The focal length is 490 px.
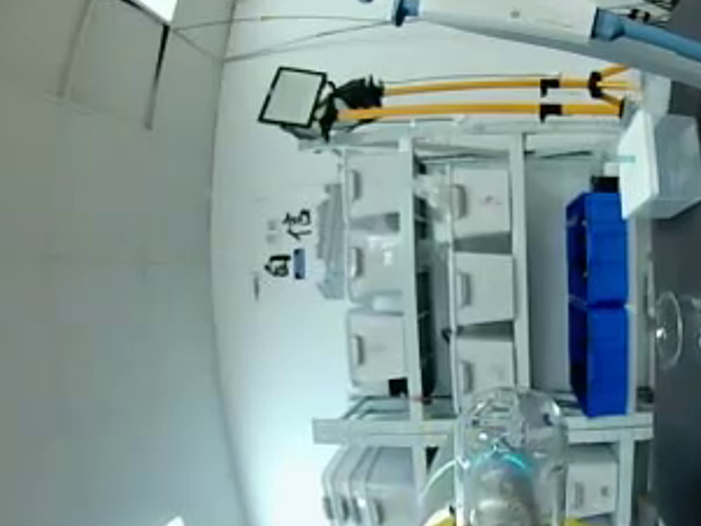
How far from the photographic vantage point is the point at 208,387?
266.4 cm

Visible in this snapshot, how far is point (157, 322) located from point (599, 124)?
2.164m

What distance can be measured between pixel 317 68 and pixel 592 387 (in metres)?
2.176

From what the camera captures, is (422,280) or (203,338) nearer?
(422,280)

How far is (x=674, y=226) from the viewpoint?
20.48 inches

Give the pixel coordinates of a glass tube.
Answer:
[504, 478]

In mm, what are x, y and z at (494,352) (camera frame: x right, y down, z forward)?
(527, 328, 1726)

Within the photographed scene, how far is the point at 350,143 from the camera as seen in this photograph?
1984 mm

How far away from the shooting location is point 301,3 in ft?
8.971

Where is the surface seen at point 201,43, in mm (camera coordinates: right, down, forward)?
(-964, -1289, 2623)

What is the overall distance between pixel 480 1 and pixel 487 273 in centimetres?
153.3

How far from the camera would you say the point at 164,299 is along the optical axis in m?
2.388

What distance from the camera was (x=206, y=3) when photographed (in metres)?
2.619

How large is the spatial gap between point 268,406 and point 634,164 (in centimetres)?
248.5

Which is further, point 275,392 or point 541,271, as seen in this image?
point 275,392

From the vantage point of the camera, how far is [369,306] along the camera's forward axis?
2.017 meters

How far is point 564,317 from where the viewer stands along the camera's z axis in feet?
7.097

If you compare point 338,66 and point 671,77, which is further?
point 338,66
